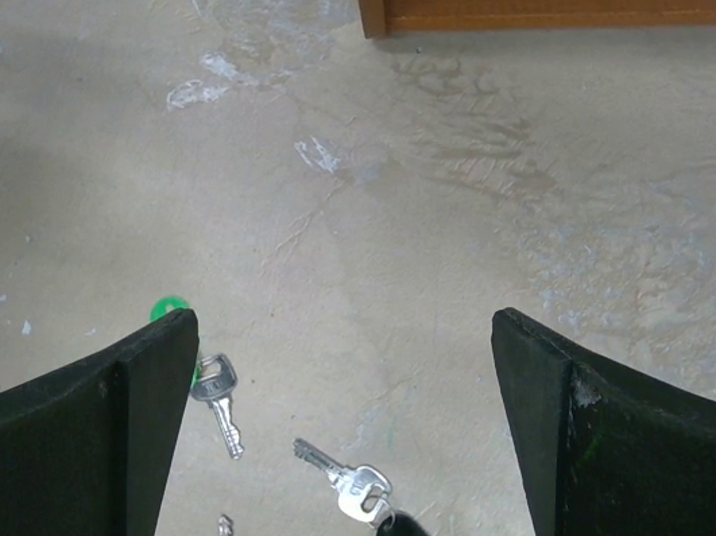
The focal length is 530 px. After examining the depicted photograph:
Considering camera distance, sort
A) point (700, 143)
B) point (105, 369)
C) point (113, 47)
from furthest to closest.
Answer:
point (113, 47) → point (700, 143) → point (105, 369)

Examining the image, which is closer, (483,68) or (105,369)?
(105,369)

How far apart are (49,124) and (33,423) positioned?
0.858 ft

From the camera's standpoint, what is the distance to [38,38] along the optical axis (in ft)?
0.928

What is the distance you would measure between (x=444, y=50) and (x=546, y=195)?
0.088 metres

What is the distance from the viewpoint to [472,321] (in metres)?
0.258

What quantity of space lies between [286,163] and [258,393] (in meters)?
0.117

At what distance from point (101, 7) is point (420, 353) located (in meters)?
0.250

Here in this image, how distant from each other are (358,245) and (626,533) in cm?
19.5

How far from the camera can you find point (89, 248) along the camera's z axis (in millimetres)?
277

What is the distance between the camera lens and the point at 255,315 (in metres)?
0.268

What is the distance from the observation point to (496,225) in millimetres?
258

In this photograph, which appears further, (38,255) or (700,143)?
(38,255)

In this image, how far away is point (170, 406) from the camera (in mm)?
126

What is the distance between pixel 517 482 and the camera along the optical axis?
25.4cm

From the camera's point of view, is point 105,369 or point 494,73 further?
point 494,73

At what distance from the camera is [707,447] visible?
0.202 feet

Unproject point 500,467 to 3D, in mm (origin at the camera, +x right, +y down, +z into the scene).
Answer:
(68, 96, 255)

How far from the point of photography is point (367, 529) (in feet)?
0.852

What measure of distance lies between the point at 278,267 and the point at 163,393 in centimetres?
14.9

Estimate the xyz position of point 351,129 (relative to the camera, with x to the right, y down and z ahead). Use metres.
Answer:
(-0.003, -0.069, 0.266)

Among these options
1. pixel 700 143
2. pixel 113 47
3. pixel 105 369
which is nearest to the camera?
pixel 105 369

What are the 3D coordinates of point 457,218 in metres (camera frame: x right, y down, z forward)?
(0.049, -0.024, 0.260)
